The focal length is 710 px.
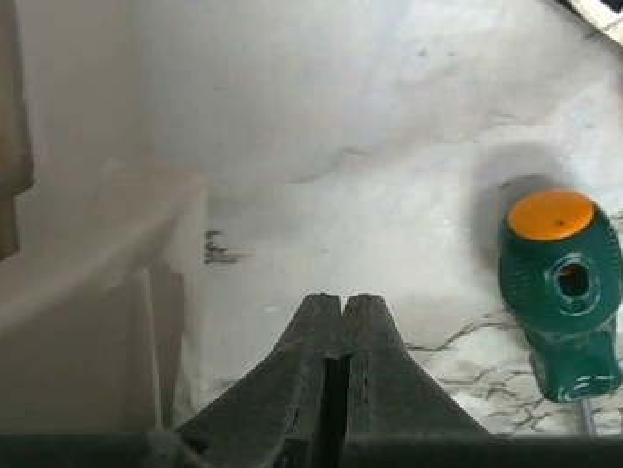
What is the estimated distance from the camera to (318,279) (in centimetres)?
21.1

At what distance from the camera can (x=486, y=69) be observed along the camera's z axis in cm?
18.5

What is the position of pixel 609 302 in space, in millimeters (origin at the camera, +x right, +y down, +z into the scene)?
(76, 18, 176)

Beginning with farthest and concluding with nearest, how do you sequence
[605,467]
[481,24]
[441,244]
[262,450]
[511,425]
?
[511,425]
[441,244]
[481,24]
[262,450]
[605,467]

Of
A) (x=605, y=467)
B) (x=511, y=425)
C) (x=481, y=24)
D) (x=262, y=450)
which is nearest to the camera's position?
(x=605, y=467)

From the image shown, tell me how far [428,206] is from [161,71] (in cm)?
8.2

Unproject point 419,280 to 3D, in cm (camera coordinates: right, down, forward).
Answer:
(3.3, 1.4, 21.0)

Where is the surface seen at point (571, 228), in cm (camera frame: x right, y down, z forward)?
(6.5, -0.1, 17.1)

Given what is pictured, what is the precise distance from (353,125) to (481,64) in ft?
0.12

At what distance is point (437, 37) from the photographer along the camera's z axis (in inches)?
7.18

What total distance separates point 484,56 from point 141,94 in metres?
0.09

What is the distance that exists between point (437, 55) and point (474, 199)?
0.04m

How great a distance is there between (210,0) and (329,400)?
0.12 m

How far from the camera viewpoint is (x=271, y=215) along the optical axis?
0.20m

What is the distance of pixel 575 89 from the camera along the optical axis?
18.6 centimetres

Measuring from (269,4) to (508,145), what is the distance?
0.244 feet

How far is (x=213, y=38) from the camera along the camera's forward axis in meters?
0.18

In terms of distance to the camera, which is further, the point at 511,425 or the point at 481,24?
the point at 511,425

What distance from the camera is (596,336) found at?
186mm

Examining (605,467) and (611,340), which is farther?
(611,340)

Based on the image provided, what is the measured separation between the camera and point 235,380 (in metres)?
0.23

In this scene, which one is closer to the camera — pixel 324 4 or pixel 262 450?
pixel 262 450

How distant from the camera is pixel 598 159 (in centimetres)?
19.3
